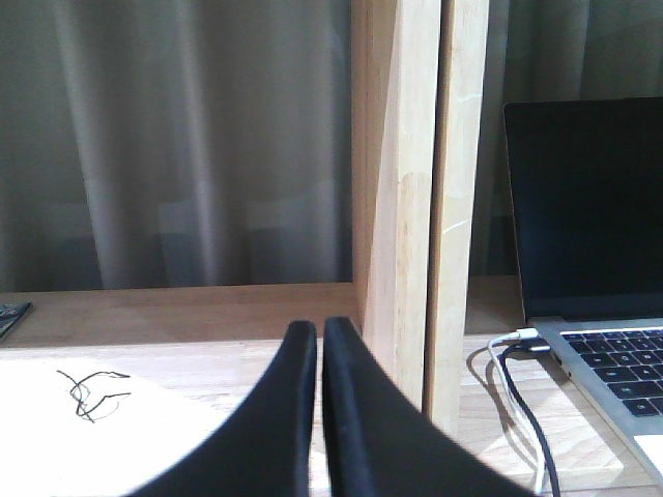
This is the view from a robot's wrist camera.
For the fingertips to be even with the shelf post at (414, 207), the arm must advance 0.144 meters.
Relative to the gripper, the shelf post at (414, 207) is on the right.
